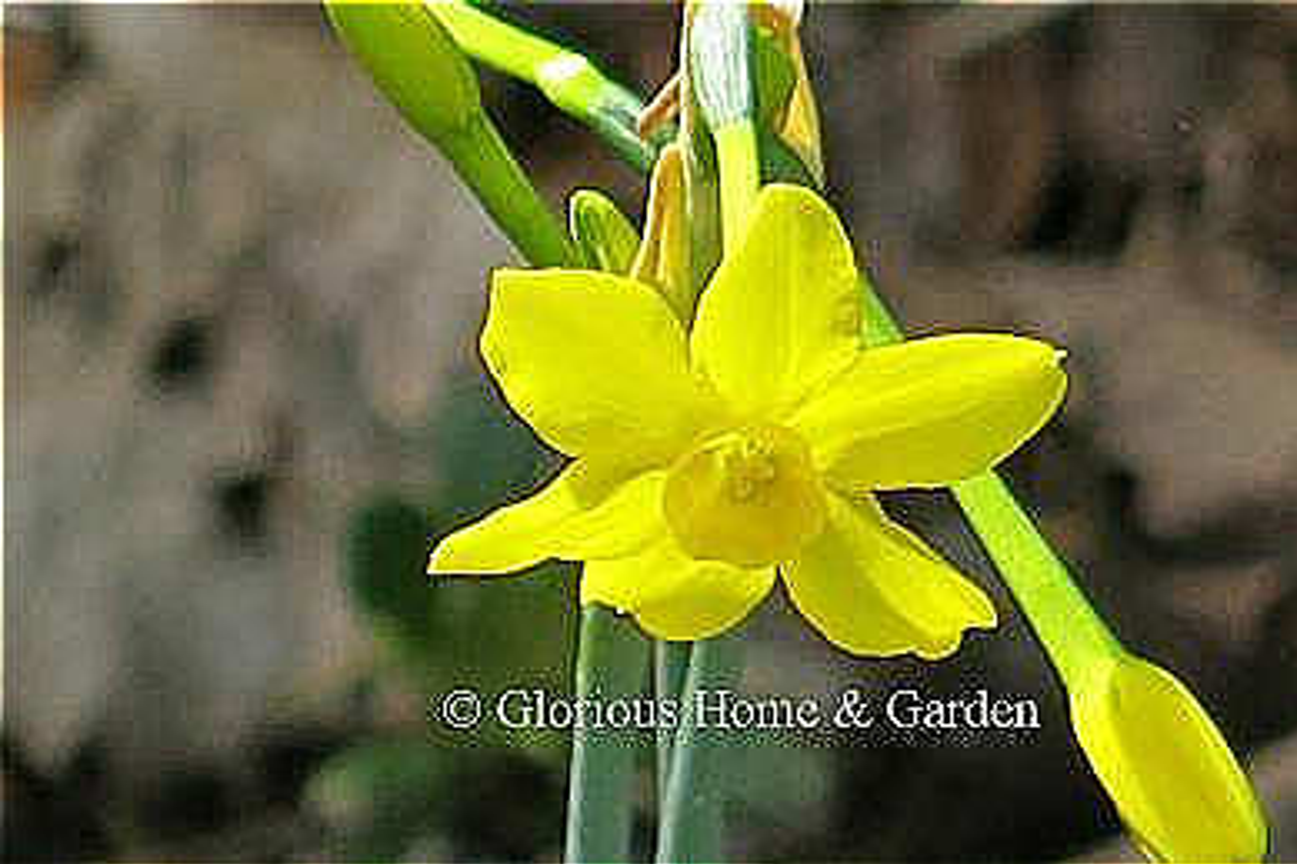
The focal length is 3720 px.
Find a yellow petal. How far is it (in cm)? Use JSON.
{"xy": [931, 408], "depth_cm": 15.0}
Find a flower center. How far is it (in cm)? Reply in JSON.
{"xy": [745, 498], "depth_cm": 15.4}
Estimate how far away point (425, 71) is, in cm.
17.4
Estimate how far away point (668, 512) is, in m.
0.156
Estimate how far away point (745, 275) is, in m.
0.147
